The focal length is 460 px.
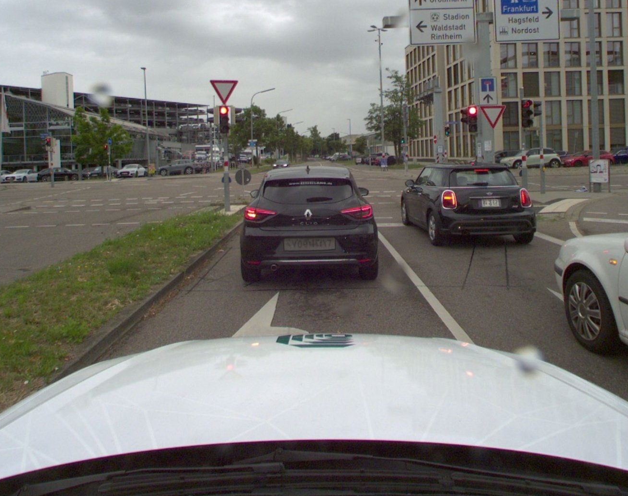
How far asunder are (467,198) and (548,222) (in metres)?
3.63

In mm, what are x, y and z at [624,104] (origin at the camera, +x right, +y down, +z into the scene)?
(37881, -17185, 54915)

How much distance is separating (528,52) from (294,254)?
59.3m

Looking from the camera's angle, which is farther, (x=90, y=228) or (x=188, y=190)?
(x=188, y=190)

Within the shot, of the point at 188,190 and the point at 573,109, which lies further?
the point at 573,109

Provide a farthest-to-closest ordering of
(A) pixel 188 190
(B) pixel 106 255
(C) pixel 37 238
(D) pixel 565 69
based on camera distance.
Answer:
1. (D) pixel 565 69
2. (A) pixel 188 190
3. (C) pixel 37 238
4. (B) pixel 106 255

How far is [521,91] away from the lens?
176 ft

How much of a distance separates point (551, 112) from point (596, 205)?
161ft

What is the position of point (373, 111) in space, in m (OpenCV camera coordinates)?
(7.30, -16.43, 55.09)

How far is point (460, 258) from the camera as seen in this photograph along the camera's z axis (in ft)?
24.0

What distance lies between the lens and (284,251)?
5.53 meters

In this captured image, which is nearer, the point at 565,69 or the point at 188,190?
the point at 188,190

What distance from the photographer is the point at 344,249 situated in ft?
17.9

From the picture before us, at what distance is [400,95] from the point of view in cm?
5522

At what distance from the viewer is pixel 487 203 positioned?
7.70m

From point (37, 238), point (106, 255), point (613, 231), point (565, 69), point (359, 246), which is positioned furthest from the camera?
point (565, 69)

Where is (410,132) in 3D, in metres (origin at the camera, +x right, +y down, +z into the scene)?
(11.14, -13.14, 52.35)

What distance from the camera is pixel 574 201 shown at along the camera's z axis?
1443cm

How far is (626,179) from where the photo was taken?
74.3 feet

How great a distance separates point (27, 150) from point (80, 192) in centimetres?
4580

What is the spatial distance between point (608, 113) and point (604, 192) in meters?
47.2

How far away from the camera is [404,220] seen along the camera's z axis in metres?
10.6

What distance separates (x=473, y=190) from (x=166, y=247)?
16.7ft
